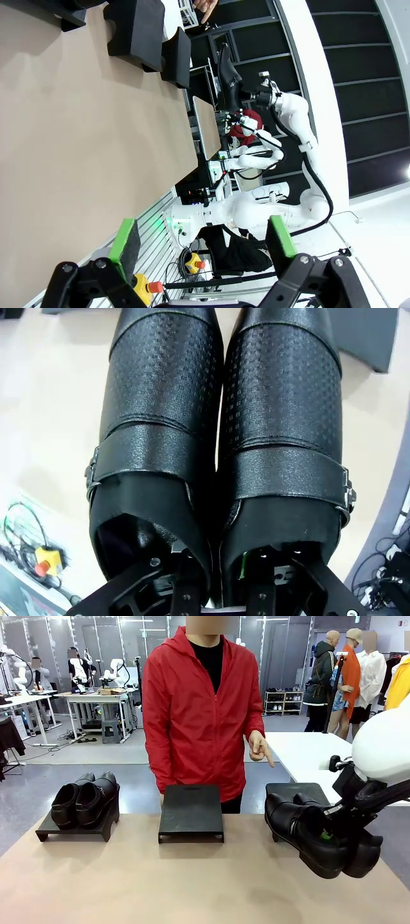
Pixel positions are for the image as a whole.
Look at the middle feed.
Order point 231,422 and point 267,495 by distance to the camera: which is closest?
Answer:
point 267,495
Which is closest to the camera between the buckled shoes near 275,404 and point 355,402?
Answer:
buckled shoes near 275,404
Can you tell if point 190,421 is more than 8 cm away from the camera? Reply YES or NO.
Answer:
YES
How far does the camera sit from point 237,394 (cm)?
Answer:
10.9
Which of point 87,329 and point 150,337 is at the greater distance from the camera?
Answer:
point 87,329
